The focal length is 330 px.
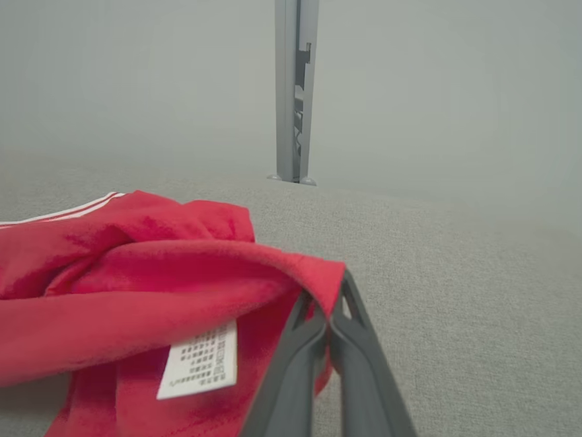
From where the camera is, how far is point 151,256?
164 millimetres

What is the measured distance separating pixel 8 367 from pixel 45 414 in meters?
0.043

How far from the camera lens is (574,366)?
204 mm

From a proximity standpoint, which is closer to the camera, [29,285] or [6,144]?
[29,285]

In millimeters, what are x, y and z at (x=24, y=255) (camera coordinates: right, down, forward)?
(-150, 21, 193)

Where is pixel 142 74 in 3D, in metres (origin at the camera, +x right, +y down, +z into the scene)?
(-0.298, -0.291, 0.683)

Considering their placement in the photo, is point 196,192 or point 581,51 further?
point 581,51

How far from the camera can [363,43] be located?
0.567 m

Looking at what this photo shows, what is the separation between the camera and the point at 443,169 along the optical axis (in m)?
0.648

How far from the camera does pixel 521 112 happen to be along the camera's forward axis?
556 millimetres

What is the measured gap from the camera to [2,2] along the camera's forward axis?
0.662 metres

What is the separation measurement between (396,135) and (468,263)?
0.405 m

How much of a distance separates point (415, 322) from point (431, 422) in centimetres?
7.0

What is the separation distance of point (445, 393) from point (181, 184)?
0.340 meters

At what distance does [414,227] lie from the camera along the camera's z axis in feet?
1.141

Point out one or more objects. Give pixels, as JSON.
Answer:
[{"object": "pinched red fabric", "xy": [271, 281]}]

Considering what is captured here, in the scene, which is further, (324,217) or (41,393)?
(324,217)

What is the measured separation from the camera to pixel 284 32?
0.587m
